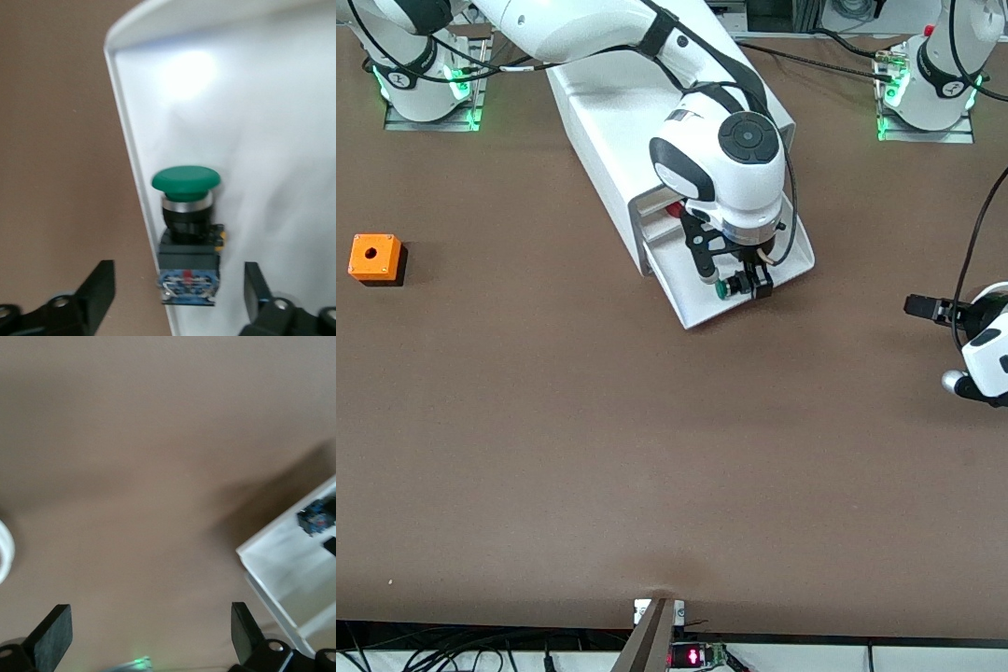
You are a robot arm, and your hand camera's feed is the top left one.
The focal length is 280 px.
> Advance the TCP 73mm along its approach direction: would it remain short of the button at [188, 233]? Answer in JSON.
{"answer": false}
